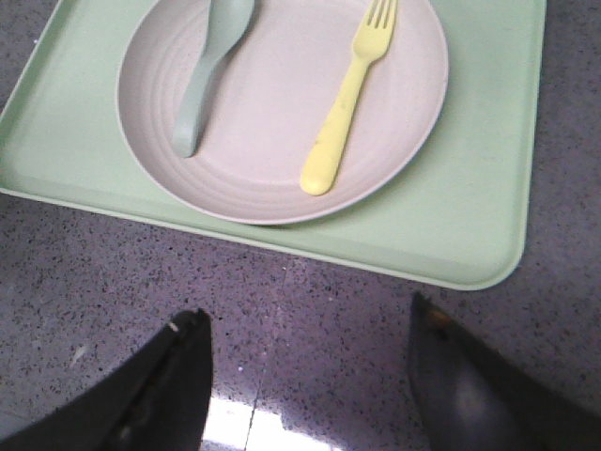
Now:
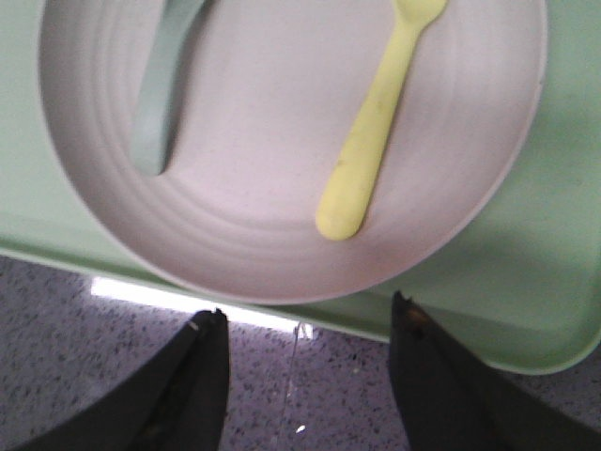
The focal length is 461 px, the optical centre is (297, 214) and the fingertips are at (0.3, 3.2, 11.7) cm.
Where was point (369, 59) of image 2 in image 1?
[336, 82]
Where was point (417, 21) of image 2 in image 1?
[366, 57]
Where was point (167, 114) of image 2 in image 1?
[198, 118]
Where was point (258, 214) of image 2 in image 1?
[259, 181]
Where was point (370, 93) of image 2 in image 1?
[336, 100]
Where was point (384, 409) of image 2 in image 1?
[353, 330]
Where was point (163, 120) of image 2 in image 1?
[195, 122]
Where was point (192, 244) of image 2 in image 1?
[211, 199]
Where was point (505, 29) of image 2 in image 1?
[425, 59]
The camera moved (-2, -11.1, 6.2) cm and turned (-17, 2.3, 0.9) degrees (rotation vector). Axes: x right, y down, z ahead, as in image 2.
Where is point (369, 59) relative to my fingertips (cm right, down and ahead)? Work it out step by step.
In image 1: (336, 82)
Lens distortion: small
Corrected for the turn = (336, 82) rotated by (17, -2.3, -0.9) degrees = (318, -85)
Disparity in y = -85 - 59 = -144 px
Pixels from centre = -85 - 214 = -299 px
Depth = (focal length · move down - pixels from centre · move ahead) / disparity = (461 · (-11.1) - (-299) · 6.2) / (-144) = (-5117.1 - (-1853.8)) / (-144) = -3263.3 / (-144) = 22.7 cm
Right of the camera = (x - centre x) · depth / focal length = (369 - 297) · 22.7 / 461 = 3.5 cm
Down from the camera = (y - centre y) · depth / focal length = (59 - 214) · 22.7 / 461 = -7.6 cm
Offset = (right, down, depth) - fingertips = (3.5, -7.6, 22.7) - (0.3, 3.2, 11.7) = (3.2, -10.8, 11.0) cm
Would closing now pinch that exact spot? no
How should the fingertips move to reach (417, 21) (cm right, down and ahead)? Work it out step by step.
In image 1: (366, 57)
Lens distortion: small
Corrected for the turn = (366, 57) rotated by (17, -2.3, -0.9) degrees = (353, -118)
Disparity in y = -118 - 21 = -139 px
Pixels from centre = -118 - 214 = -332 px
Depth = (focal length · move down - pixels from centre · move ahead) / disparity = (461 · (-11.1) - (-332) · 6.2) / (-139) = (-5117.1 - (-2058.4)) / (-139) = -3058.7 / (-139) = 22.0 cm
Right of the camera = (x - centre x) · depth / focal length = (417 - 297) · 22.0 / 461 = 5.7 cm
Down from the camera = (y - centre y) · depth / focal length = (21 - 214) · 22.0 / 461 = -9.2 cm
Offset = (right, down, depth) - fingertips = (5.7, -9.2, 22.0) - (0.3, 3.2, 11.7) = (5.4, -12.4, 10.3) cm
Would closing now pinch that exact spot? no
